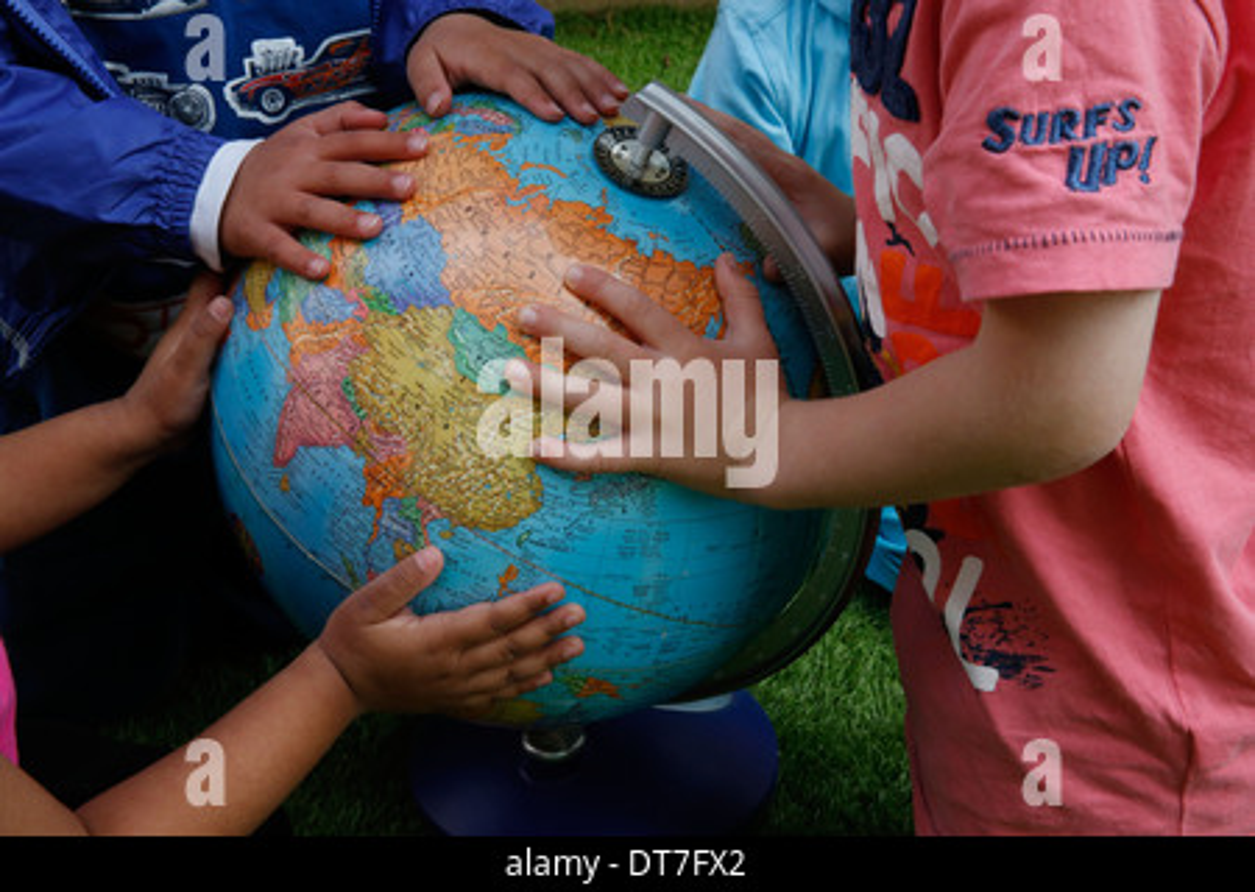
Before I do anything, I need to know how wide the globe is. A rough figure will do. Roughly 26 centimetres.
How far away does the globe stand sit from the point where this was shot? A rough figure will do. Estimated at 109 centimetres.
